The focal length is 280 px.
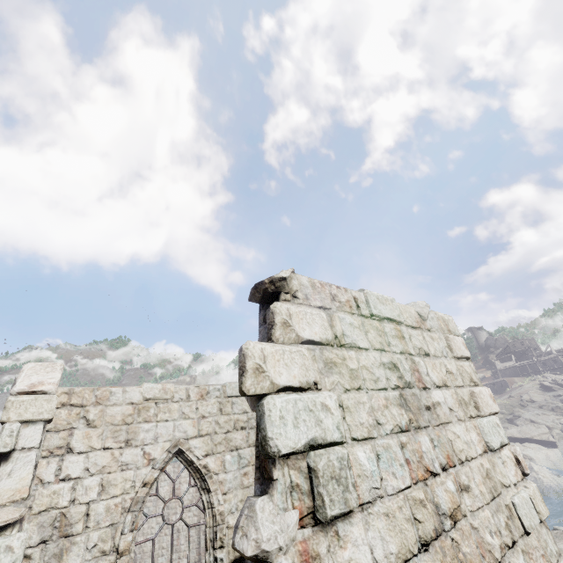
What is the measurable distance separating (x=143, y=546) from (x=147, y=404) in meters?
25.8

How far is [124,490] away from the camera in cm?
554

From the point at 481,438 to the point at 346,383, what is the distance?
8.59 ft

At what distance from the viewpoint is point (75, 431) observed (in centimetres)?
550

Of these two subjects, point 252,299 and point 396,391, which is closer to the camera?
point 252,299

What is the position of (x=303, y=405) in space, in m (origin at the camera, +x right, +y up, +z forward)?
(0.17, -0.94, 2.14)

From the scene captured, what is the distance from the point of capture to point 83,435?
5547 mm

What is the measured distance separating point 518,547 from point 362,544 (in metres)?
2.59

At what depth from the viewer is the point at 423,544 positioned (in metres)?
2.31

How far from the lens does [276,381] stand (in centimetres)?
211

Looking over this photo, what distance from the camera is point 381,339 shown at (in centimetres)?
338

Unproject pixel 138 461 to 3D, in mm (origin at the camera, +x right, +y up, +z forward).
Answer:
(-2987, -3759, 5883)

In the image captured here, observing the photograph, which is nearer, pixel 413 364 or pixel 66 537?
pixel 413 364

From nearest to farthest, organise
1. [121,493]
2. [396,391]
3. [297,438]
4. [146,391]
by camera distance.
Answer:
[297,438] < [396,391] < [121,493] < [146,391]

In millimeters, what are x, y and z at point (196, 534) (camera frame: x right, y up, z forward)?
(-7115, -21198, 23594)

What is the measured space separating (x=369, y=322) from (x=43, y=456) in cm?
622

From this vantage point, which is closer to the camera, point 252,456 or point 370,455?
point 370,455

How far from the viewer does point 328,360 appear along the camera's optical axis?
2648 mm

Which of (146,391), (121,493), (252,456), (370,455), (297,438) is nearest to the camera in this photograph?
(297,438)

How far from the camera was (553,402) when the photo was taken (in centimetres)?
4703

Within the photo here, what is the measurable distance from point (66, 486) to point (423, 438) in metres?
6.13

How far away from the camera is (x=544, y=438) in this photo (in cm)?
3872

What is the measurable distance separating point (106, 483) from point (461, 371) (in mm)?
6732
